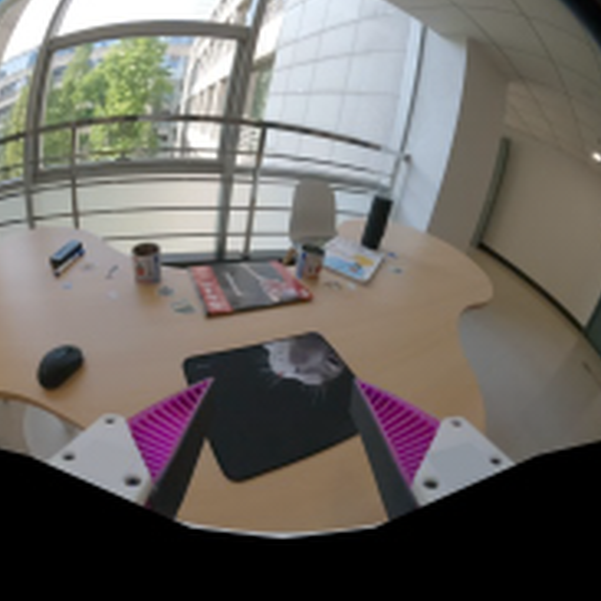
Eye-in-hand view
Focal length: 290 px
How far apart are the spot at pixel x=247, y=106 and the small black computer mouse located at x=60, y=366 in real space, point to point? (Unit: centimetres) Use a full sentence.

Going straight from the spot at pixel x=247, y=106 to the small black computer mouse located at x=60, y=366 covers 197.1 cm.

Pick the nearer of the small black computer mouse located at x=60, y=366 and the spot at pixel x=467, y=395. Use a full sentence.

When the small black computer mouse located at x=60, y=366 and the spot at pixel x=467, y=395 are compared by distance to the camera, the closer is the small black computer mouse located at x=60, y=366.

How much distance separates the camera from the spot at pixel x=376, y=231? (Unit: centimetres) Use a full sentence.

Measured from the camera, the spot at pixel x=376, y=231 is 107.4 cm away.

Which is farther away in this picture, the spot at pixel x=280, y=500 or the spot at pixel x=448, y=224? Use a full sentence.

Of the two, the spot at pixel x=280, y=500 and the spot at pixel x=448, y=224, the farther is the spot at pixel x=448, y=224.

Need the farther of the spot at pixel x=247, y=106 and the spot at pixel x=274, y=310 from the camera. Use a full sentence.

Out of the spot at pixel x=247, y=106 and the spot at pixel x=274, y=310, the one further from the camera is the spot at pixel x=247, y=106.

